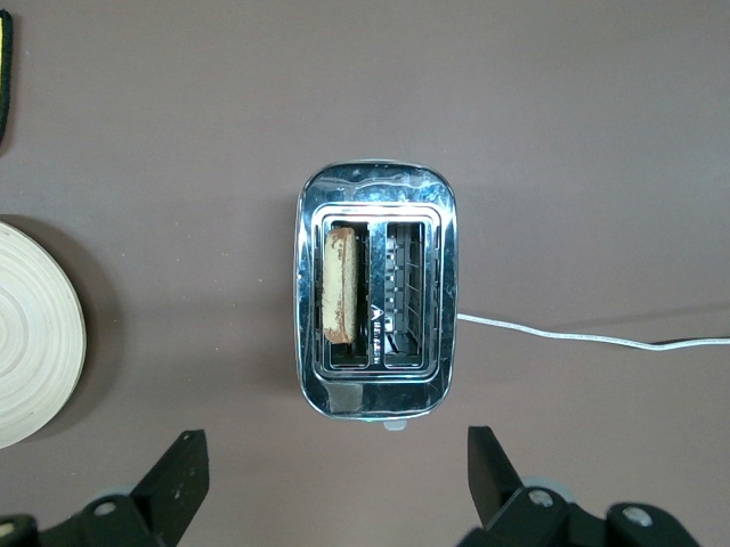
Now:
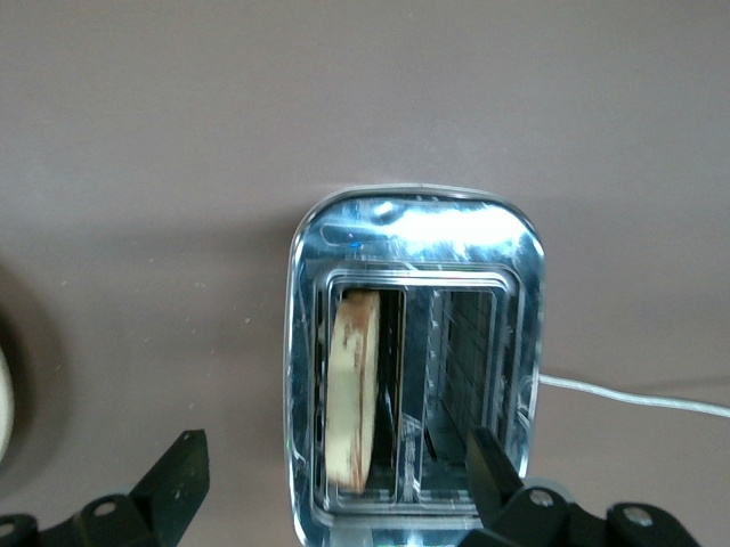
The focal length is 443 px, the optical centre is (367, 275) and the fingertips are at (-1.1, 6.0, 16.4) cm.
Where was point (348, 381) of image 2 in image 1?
[336, 265]
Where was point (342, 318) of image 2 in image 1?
[331, 234]
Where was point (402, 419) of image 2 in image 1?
[370, 309]
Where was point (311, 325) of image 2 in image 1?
[311, 246]
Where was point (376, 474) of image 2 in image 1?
[356, 357]
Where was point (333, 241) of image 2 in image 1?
[325, 191]
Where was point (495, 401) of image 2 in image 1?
[430, 294]
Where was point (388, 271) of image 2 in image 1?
[359, 211]
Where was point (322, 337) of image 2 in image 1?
[318, 254]
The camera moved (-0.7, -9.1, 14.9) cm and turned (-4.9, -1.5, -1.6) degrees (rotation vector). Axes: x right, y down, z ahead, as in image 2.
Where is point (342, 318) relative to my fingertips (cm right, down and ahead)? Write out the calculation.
Match in image 1: (331, 234)
Lens distortion: small
With the camera's turn undone = (331, 234) rotated by (4.9, 1.5, 1.6) degrees = (344, 195)
Shift in y = 195 - 318 = -123 px
Pixels from centre = 195 - 275 = -80 px
Depth = (focal length × move down - pixels from centre × move ahead) / shift = (443 × (-9.1) - (-80) × 14.9) / (-123) = (-4031.3 - (-1192)) / (-123) = -2839.3 / (-123) = 23.1 cm
Right of the camera = (x - centre x) × depth / focal length = (342 - 367) × 23.1 / 443 = -1.3 cm
Down from the camera = (y - centre y) × depth / focal length = (318 - 275) × 23.1 / 443 = 2.2 cm
From the fingertips = (right, down, depth) - fingertips = (-1.3, 2.2, 23.1) - (-1.1, 6.0, 16.4) = (-0.2, -3.8, 6.7) cm
Is that point where the fingertips would close? no
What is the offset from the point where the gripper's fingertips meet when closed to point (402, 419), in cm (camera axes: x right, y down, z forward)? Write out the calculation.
Match in image 1: (370, 309)
Lens distortion: small
With the camera's turn undone = (370, 309) rotated by (4.9, 1.5, 1.6) degrees = (381, 271)
Shift in y = 271 - 419 = -148 px
Pixels from centre = 271 - 275 = -4 px
Depth = (focal length × move down - pixels from centre × move ahead) / shift = (443 × (-9.1) - (-4) × 14.9) / (-148) = (-4031.3 - (-59.6)) / (-148) = -3971.7 / (-148) = 26.8 cm
Right of the camera = (x - centre x) × depth / focal length = (402 - 367) × 26.8 / 443 = 2.1 cm
Down from the camera = (y - centre y) × depth / focal length = (419 - 275) × 26.8 / 443 = 8.7 cm
From the fingertips = (right, down, depth) - fingertips = (2.1, 8.7, 26.8) - (-1.1, 6.0, 16.4) = (3.2, 2.7, 10.4) cm
Is that point where the fingertips would close? no
